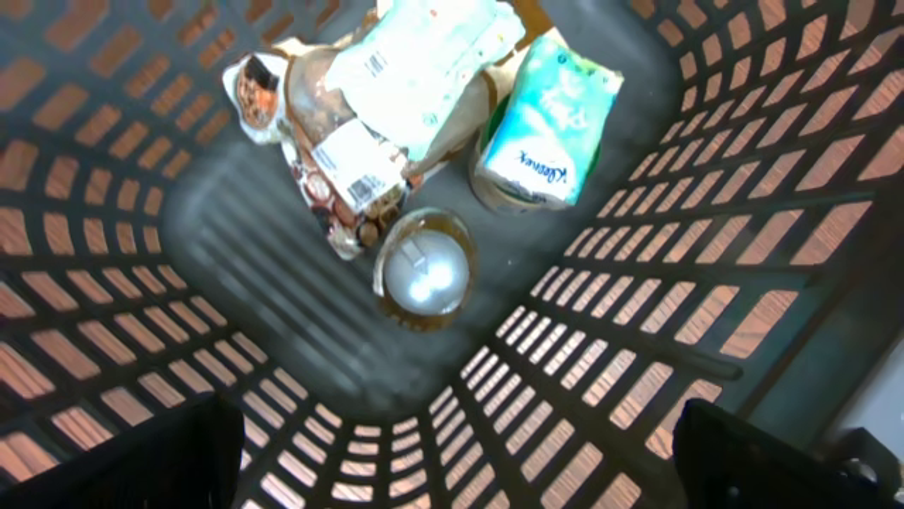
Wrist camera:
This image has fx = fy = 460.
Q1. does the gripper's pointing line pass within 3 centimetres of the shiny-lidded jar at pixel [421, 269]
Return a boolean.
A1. true

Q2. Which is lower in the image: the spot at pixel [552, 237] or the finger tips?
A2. the finger tips

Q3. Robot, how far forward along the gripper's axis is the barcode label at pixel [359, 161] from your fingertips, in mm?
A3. roughly 217 millimetres

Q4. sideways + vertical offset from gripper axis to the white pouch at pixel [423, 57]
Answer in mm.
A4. 18 millimetres to the left, 57 millimetres up

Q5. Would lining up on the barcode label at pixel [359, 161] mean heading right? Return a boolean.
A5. false

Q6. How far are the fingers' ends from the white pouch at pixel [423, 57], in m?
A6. roughly 0.244 metres

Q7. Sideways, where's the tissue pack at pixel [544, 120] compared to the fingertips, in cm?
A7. 4.5 centimetres to the right

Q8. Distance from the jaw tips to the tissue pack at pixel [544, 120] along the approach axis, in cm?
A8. roughly 16.1 centimetres

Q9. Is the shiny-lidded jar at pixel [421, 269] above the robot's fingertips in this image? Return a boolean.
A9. true

